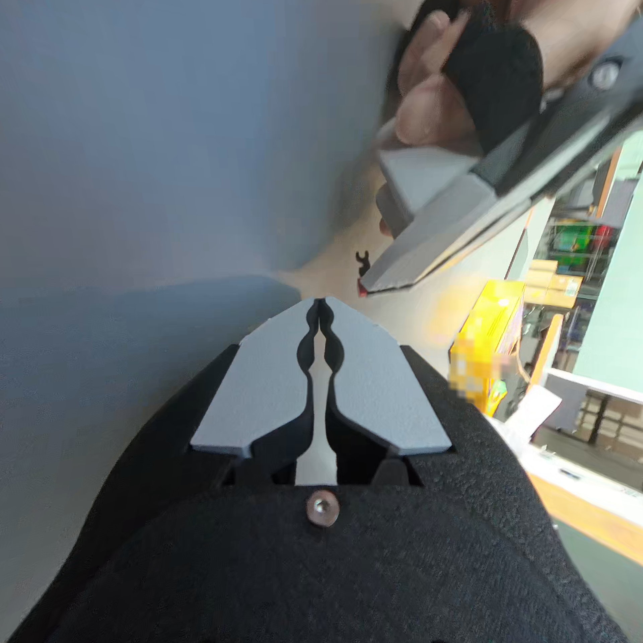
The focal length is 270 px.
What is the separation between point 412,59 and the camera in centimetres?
13.0

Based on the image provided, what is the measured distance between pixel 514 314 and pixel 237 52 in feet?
1.278

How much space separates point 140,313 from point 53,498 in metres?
0.067

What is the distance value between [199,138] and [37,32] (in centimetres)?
3.9

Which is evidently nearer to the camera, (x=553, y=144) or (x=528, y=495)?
(x=528, y=495)

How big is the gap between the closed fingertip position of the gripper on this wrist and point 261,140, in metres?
0.076

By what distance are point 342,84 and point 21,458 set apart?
0.190 metres

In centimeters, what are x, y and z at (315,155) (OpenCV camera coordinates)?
(-0.3, -7.9, 12.8)

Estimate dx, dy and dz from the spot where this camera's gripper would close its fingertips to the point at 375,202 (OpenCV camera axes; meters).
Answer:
(0.032, -0.058, 0.011)

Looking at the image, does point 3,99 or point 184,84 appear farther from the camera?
point 184,84

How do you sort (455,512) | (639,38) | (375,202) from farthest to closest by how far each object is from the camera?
(375,202) → (639,38) → (455,512)

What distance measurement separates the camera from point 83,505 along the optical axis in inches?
3.80

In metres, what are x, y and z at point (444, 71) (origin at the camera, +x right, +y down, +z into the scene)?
(0.043, -0.088, 0.094)

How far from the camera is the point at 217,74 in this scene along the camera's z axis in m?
0.092

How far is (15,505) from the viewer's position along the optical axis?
0.273ft

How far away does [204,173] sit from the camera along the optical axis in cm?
9.7

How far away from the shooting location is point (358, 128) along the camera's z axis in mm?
143

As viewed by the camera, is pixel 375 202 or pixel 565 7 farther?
pixel 375 202

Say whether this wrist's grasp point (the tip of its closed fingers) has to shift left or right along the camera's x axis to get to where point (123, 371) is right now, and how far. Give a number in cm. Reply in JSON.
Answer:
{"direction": "left", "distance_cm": 6.9}

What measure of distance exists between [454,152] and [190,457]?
0.435 feet

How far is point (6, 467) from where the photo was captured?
80 mm

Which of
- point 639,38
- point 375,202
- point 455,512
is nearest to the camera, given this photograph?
point 455,512

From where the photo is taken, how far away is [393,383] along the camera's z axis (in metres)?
0.080

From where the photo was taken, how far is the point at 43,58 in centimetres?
6.6

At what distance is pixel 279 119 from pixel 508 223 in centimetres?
12.6

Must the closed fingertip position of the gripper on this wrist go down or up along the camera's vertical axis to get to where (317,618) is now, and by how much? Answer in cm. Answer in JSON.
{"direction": "down", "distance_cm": 5.2}

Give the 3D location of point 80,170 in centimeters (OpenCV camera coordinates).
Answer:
(-6.7, -4.2, 7.5)
